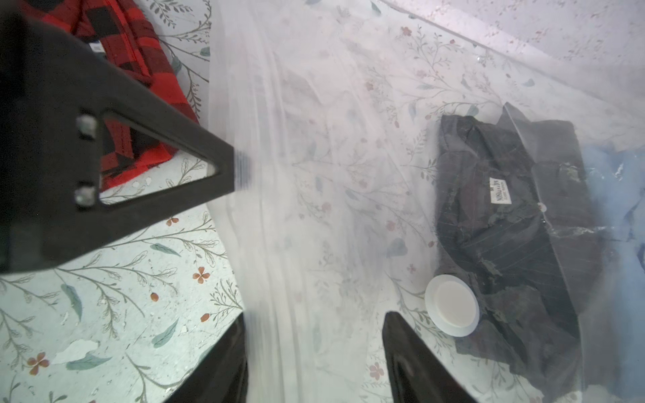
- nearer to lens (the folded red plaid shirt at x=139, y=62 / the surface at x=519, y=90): folded red plaid shirt at x=139, y=62
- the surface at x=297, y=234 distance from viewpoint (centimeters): 24.5
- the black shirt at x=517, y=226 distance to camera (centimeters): 26.9
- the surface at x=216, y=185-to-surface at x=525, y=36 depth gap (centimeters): 27.2
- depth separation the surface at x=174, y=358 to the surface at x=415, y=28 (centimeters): 16.1
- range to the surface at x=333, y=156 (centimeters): 27.7
